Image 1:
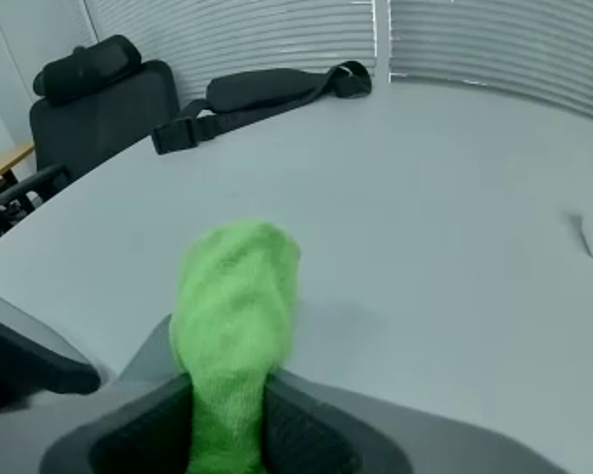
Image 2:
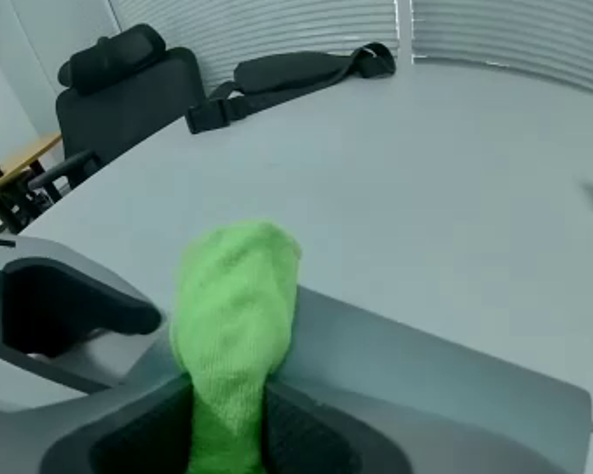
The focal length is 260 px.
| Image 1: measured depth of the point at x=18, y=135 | 150.4 cm |
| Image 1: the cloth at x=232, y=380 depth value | 9.1 cm |
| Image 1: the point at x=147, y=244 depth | 20.8 cm |
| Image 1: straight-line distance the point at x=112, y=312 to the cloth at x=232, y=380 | 12.3 cm |
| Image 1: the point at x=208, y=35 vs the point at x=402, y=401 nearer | the point at x=402, y=401 |
